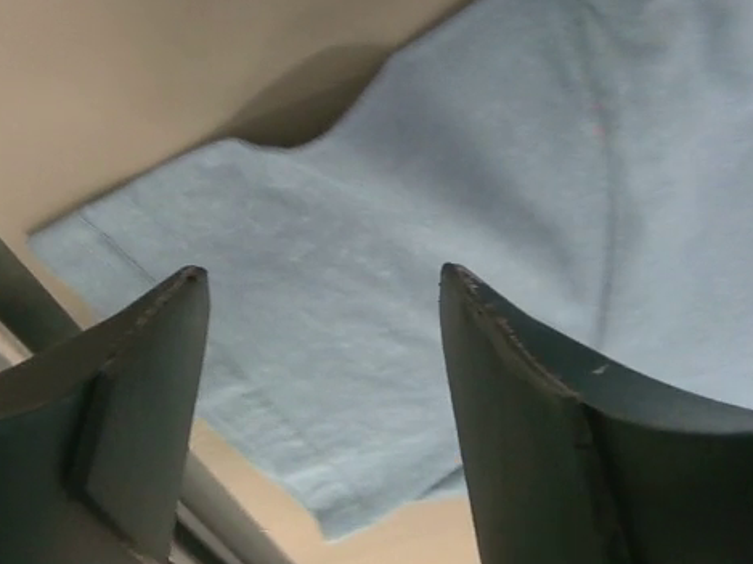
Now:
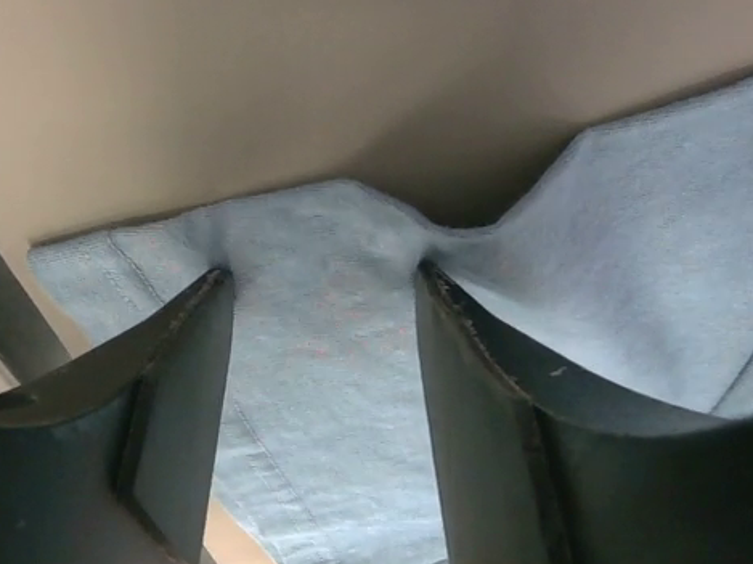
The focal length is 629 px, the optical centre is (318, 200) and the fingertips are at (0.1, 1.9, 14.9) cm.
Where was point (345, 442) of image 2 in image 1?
[318, 368]
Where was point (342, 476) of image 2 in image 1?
[328, 403]
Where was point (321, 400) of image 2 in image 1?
[283, 329]
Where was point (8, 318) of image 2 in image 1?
[17, 297]
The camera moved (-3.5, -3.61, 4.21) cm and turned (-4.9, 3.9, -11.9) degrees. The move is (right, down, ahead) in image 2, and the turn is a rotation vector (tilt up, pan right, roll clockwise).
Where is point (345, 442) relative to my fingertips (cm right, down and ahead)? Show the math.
Match in image 1: (318, 368)
Lens distortion: small
With the camera's turn undone = (318, 368) rotated by (4.9, -3.9, 11.9) degrees = (247, 305)
Shift in y = 305 - 442 = -137 px
Pixels from centre = 305 - 200 = 105 px
Depth = (focal length × move down - pixels from centre × move ahead) / shift = (629 × (-3.61) - 105 × 4.21) / (-137) = (-2270.69 - 442.05) / (-137) = -2712.74 / (-137) = 19.8 cm
Right of the camera = (x - centre x) × depth / focal length = (345 - 318) × 19.8 / 629 = 0.8 cm
Down from the camera = (y - centre y) × depth / focal length = (442 - 200) × 19.8 / 629 = 7.6 cm
From the fingertips = (right, down, depth) - fingertips = (0.8, 7.6, 19.8) - (0.1, 1.9, 14.9) = (0.7, 5.7, 4.9) cm
Between the fingers? no
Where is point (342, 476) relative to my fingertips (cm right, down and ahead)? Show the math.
Match in image 1: (328, 403)
Lens distortion: small
With the camera's turn undone = (328, 403) rotated by (4.9, -3.9, 11.9) degrees = (250, 339)
Shift in y = 339 - 476 = -137 px
Pixels from centre = 339 - 200 = 139 px
Depth = (focal length × move down - pixels from centre × move ahead) / shift = (629 × (-3.61) - 139 × 4.21) / (-137) = (-2270.69 - 585.19) / (-137) = -2855.88 / (-137) = 20.8 cm
Right of the camera = (x - centre x) × depth / focal length = (342 - 318) × 20.8 / 629 = 0.8 cm
Down from the camera = (y - centre y) × depth / focal length = (476 - 200) × 20.8 / 629 = 9.1 cm
From the fingertips = (right, down, depth) - fingertips = (0.8, 9.1, 20.8) - (0.1, 1.9, 14.9) = (0.7, 7.2, 5.9) cm
Between the fingers? no
